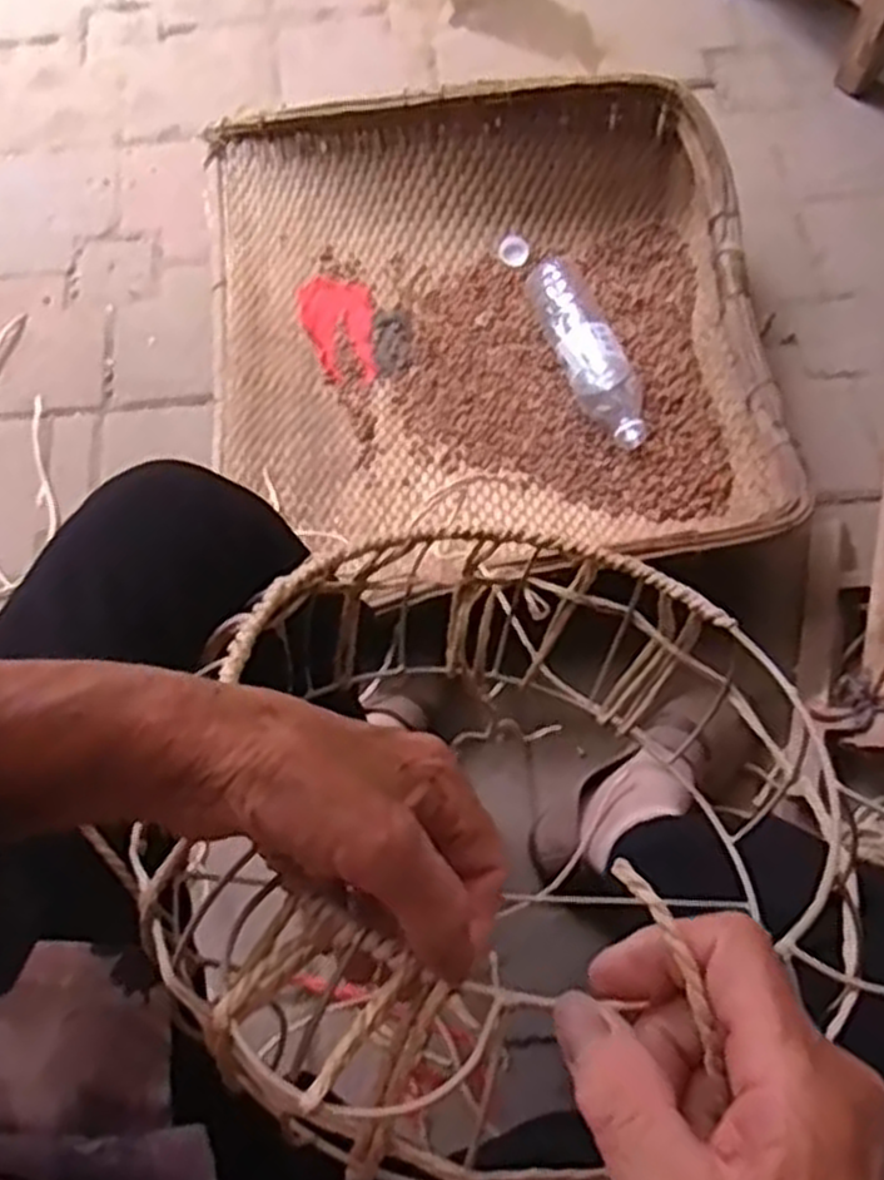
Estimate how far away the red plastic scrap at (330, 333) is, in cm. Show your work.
Endpoints: (338, 276), (338, 386)
Physical span ≈ 12.1 cm
Span in pixels = 386 - 276 = 110 px
Focal length ≈ 970 px
Depth = focal length · physical span / span in pixels = 970 · 12.1 / 110 = 106.7 cm
